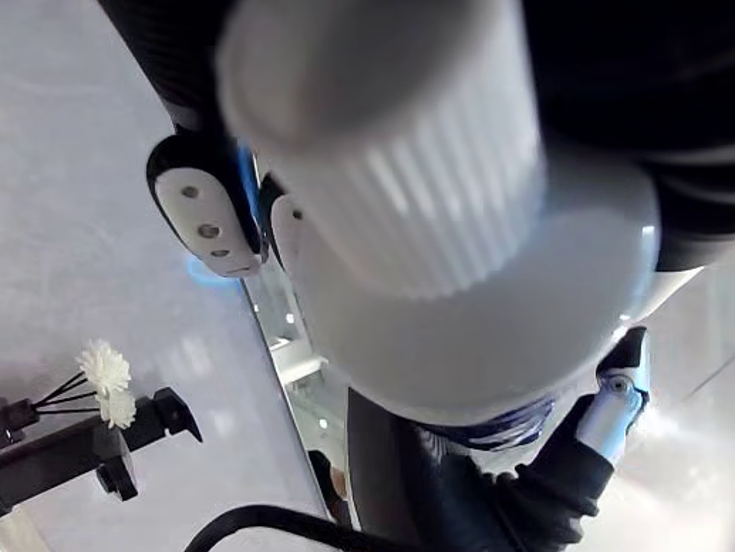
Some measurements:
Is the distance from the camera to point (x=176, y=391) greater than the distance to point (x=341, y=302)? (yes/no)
Yes
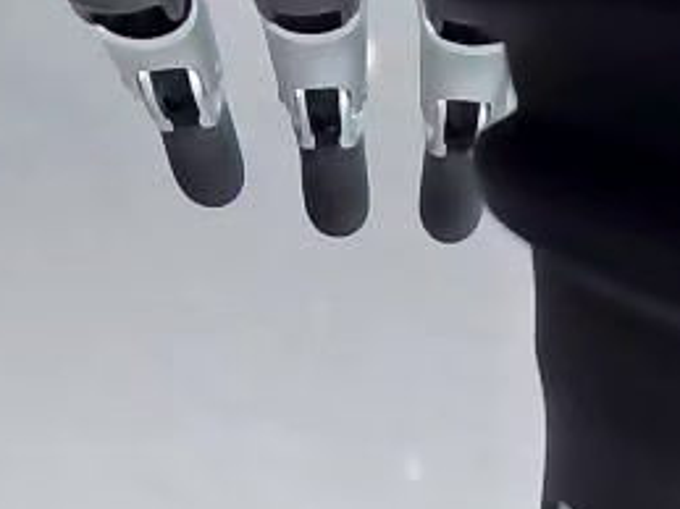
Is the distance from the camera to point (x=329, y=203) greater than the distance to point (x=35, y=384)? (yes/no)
No
